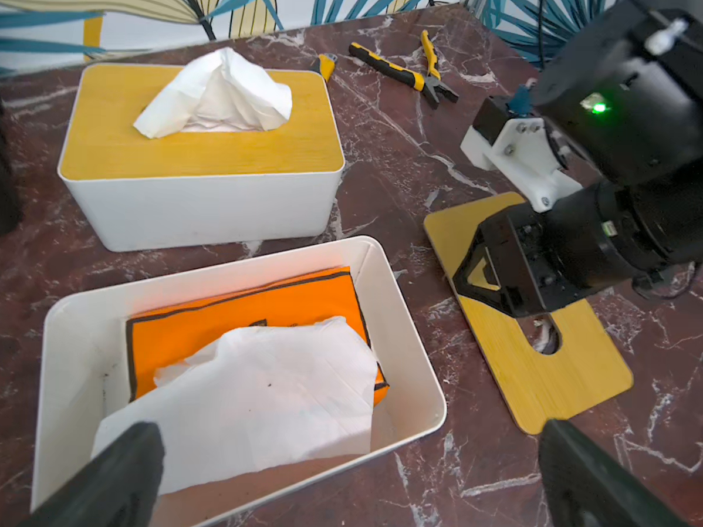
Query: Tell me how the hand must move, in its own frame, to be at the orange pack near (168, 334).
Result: 11.3 cm left; 8.6 cm down; 12.6 cm forward.
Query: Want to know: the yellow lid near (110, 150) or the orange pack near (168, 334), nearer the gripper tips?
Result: The orange pack.
